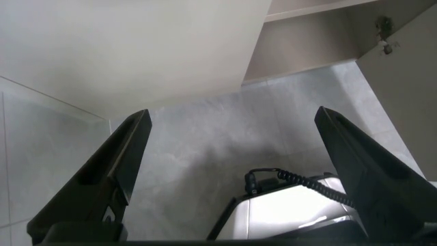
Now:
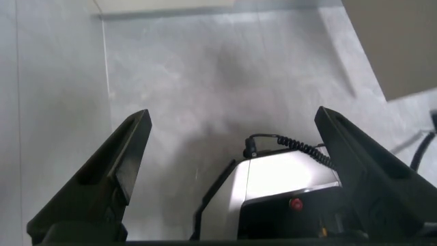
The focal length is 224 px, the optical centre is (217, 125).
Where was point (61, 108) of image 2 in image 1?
out of view
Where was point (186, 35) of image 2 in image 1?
[193, 118]
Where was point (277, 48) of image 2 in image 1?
[291, 119]
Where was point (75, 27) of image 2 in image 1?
[76, 158]
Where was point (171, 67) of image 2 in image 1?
[180, 155]
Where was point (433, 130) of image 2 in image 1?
out of view
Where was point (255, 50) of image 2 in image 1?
[268, 125]
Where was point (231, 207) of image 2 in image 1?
out of view
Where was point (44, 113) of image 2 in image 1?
out of view
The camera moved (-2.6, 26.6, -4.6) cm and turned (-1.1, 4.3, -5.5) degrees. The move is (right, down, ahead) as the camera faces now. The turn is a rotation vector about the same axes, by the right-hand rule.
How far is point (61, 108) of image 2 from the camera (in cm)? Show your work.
Same point in image 1: out of view, so can't triangulate
Estimated depth ≈ 44.5 cm
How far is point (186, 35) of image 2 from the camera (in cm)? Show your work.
Same point in image 1: (193, 118)
Lens distortion: small
Corrected for the turn = (193, 118) rotated by (1.1, -4.3, 5.5) degrees = (177, 110)
Shift in y = 110 − 35 = 75 px
Pixels from centre = 110 − 125 = -15 px
Depth = (focal length × move down − pixels from centre × move ahead) ÷ shift = (224 × 26.6 − (-15) × (-4.6)) ÷ 75 = (5958.4 − 69) ÷ 75 = 5889.4 ÷ 75 = 78.5 cm
